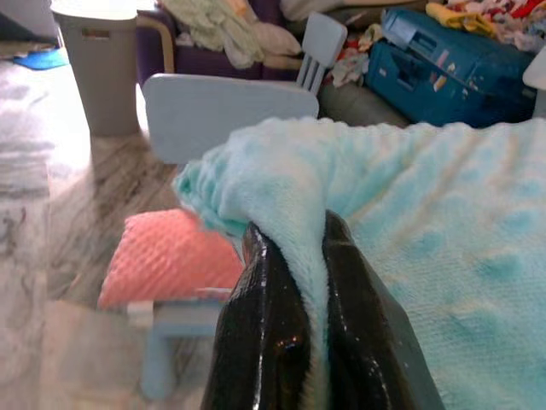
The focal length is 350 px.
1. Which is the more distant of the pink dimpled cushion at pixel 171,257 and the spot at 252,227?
Looks like the pink dimpled cushion at pixel 171,257.
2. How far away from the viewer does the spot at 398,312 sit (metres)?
Maybe 0.066 metres.
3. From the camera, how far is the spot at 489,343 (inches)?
The depth is 3.2 inches.
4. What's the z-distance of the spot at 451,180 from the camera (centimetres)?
The camera is 13.1 centimetres from the spot at 451,180.
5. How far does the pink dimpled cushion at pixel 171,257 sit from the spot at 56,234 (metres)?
My estimate is 0.735 metres.
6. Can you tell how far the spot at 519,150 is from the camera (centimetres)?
Around 15.0 centimetres.
